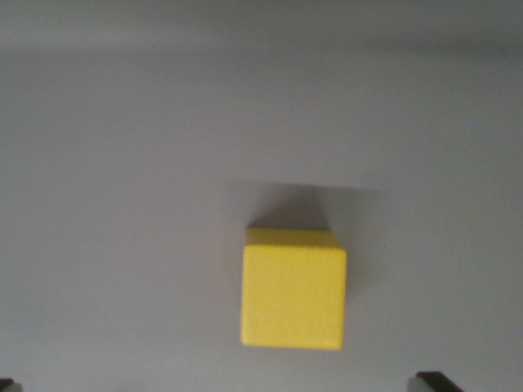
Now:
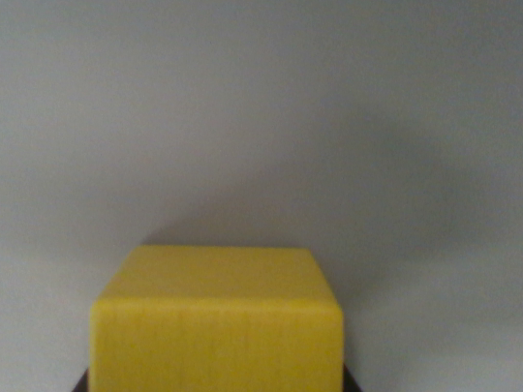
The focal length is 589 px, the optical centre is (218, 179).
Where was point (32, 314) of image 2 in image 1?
[195, 262]
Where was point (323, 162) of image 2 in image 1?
[332, 190]
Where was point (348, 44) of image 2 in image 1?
[343, 136]
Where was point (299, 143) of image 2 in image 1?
[321, 181]
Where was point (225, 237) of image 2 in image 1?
[286, 225]
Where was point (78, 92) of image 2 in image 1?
[219, 158]
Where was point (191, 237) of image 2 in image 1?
[271, 225]
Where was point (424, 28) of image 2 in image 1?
[377, 130]
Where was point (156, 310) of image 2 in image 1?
[271, 247]
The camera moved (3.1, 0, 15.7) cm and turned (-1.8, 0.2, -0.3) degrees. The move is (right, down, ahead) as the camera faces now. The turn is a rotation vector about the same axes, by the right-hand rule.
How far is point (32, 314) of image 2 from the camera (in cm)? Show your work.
In image 1: (195, 262)
Lens distortion: small
With the camera's turn undone = (195, 262) rotated by (1.8, -0.2, 0.3) degrees = (193, 243)
Shift in x = 193 - 32 = 161 px
Pixels from centre = 193 - 218 = -25 px
Depth = (focal length · move right - pixels from centre · move ahead) / shift = (589 · 3.1 - (-25) · 15.7) / 161 = (1825.9 - (-392.5)) / 161 = 2218.4 / 161 = 13.8 cm
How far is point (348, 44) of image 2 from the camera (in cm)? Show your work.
In image 1: (343, 136)
Lens distortion: small
With the camera's turn undone = (343, 136) rotated by (1.8, -0.2, 0.3) degrees = (341, 118)
Shift in y = 118 - 44 = 74 px
Pixels from centre = 118 - 179 = -61 px
Depth = (focal length · move down - pixels from centre · move ahead) / shift = (589 · 0 - (-61) · 15.7) / 74 = (0 - (-957.7)) / 74 = 957.7 / 74 = 12.9 cm
